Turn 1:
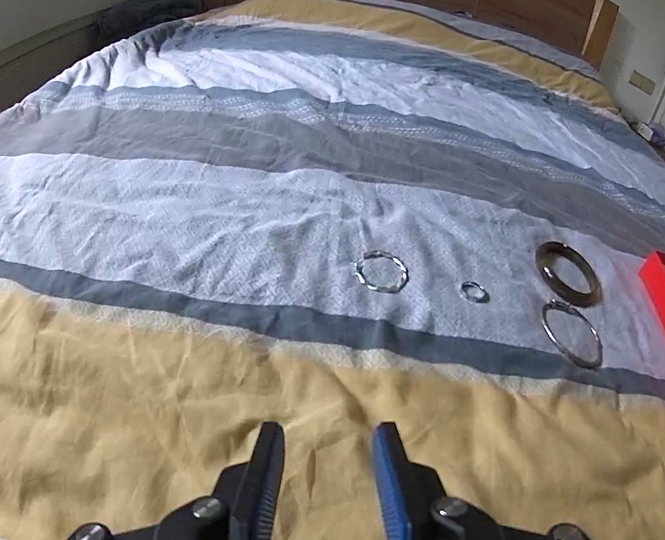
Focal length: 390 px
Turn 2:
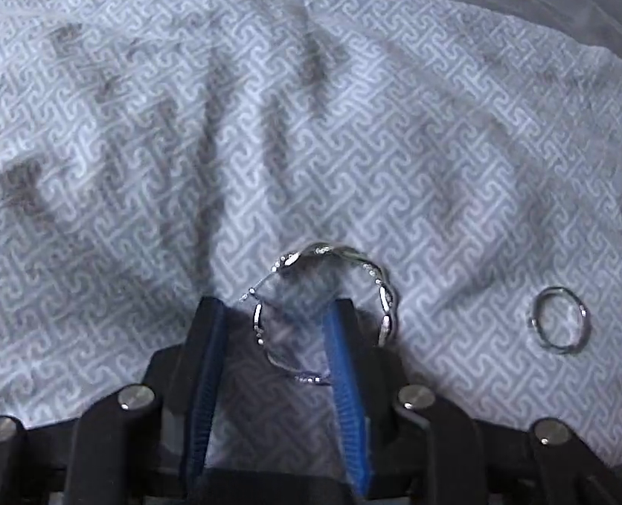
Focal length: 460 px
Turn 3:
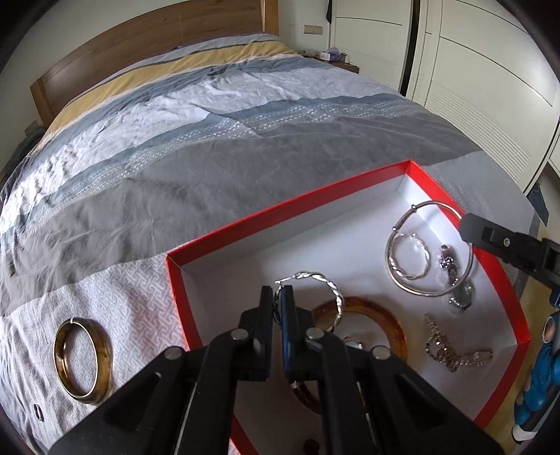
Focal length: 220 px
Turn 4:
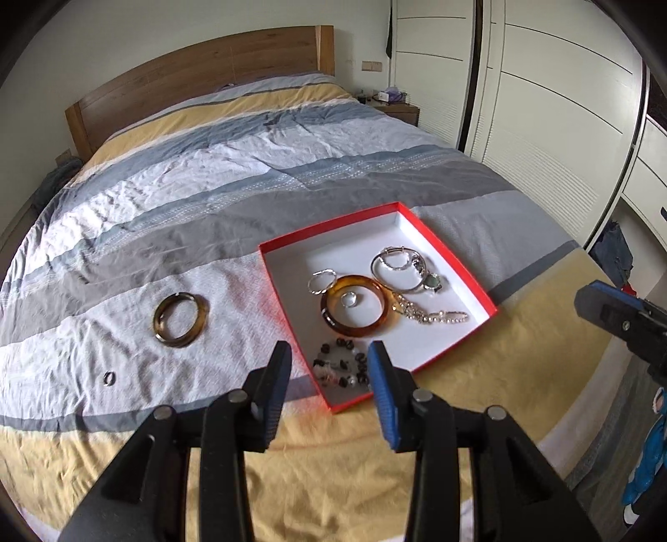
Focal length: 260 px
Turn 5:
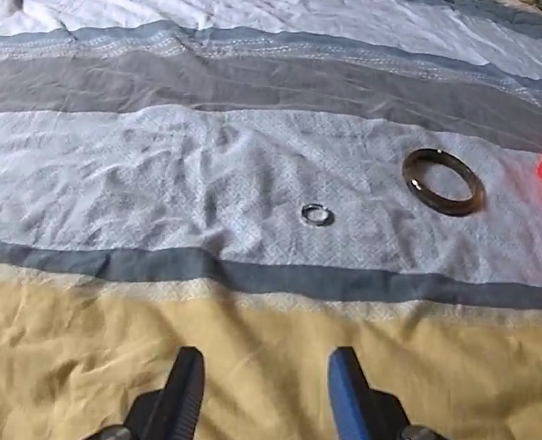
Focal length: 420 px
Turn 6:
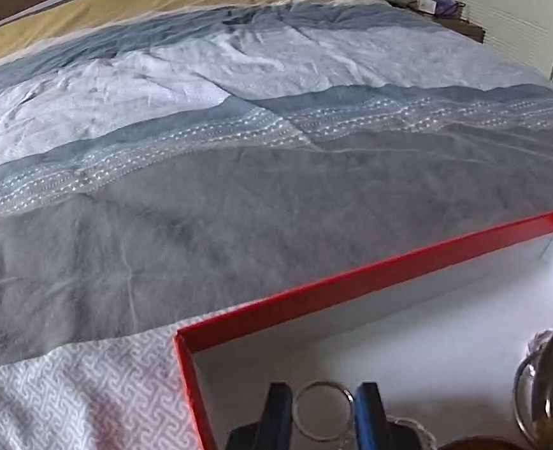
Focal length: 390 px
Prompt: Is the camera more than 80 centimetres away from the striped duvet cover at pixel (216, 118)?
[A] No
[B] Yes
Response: A

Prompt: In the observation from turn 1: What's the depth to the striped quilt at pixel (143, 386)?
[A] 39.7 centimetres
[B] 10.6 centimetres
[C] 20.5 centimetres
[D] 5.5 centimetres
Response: C

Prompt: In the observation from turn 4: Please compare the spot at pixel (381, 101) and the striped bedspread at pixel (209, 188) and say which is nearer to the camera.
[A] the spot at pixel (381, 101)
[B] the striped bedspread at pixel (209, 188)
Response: B

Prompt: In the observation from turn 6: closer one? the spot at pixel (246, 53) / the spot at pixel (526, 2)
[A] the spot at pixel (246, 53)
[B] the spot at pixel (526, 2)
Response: A

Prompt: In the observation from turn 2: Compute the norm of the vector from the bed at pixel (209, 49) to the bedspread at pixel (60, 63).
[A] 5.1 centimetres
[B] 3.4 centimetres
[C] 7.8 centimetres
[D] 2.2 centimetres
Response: A

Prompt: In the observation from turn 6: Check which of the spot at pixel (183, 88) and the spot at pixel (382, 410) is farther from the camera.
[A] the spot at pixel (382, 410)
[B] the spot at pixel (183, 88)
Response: B

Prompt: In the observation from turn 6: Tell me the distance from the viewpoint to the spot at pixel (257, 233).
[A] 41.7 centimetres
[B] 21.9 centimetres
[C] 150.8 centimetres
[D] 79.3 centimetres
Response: B

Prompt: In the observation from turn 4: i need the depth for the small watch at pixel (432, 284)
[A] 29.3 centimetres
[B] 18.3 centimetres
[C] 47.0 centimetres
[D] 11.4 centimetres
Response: A

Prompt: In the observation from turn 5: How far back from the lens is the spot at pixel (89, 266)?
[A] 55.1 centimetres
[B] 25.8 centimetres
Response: B

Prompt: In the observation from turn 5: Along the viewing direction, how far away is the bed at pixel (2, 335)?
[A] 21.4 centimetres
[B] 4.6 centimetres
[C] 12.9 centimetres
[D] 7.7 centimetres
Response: A

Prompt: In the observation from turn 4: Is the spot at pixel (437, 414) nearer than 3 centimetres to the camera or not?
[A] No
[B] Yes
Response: A

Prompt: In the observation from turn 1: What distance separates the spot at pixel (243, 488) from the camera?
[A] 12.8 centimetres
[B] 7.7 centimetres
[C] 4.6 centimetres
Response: B

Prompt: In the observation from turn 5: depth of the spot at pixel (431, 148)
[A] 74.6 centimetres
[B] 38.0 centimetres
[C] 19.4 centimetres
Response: B

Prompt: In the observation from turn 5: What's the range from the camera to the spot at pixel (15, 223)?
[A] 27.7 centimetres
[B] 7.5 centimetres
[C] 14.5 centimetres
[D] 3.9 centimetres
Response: A

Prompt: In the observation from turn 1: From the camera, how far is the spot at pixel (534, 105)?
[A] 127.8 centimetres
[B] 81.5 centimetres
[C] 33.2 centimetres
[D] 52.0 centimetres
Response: B

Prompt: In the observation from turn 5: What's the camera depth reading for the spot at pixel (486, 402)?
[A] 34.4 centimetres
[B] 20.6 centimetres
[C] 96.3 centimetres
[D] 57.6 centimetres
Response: B

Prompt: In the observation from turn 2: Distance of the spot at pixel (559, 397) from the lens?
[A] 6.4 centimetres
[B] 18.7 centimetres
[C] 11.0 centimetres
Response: C

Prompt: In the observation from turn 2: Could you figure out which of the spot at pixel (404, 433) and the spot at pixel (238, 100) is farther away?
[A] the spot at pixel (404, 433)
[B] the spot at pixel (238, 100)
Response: B

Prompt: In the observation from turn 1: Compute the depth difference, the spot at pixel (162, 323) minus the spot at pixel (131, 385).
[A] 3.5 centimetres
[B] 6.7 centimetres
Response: A

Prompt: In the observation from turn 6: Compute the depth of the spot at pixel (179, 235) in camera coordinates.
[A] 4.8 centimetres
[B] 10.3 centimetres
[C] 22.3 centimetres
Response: C

